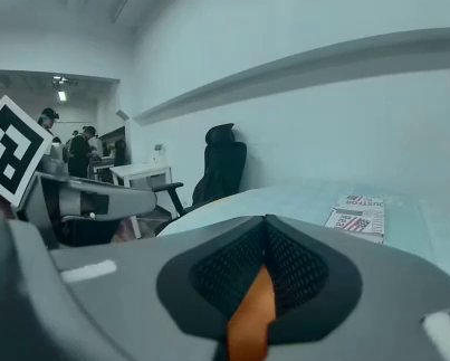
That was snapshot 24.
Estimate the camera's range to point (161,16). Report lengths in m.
1.56 meters
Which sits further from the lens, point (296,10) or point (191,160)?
point (191,160)
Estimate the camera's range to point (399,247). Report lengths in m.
0.28 meters
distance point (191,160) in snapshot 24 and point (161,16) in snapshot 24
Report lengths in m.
1.93 meters
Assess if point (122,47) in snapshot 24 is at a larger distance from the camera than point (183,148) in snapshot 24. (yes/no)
yes
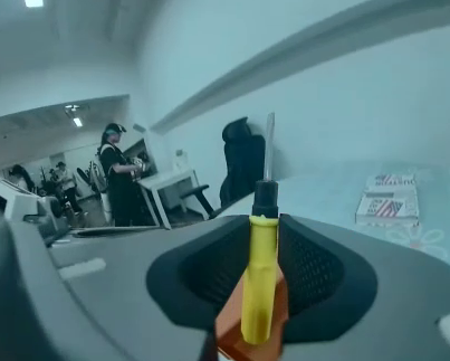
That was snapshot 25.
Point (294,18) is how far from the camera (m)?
0.52 meters
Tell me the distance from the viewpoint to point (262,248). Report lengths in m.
0.12 meters
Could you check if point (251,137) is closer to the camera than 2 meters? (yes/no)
yes
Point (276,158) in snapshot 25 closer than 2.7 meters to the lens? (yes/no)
yes
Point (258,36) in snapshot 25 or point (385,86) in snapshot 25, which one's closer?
point (385,86) in snapshot 25
